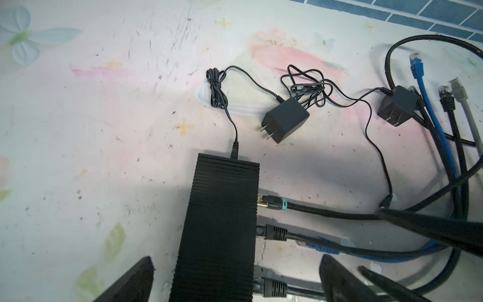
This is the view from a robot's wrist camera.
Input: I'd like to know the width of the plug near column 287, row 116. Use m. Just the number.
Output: 0.037
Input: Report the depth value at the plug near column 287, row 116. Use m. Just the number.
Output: 0.212
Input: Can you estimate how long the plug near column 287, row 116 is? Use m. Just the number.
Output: 0.056
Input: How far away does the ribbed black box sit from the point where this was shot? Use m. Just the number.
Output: 0.140
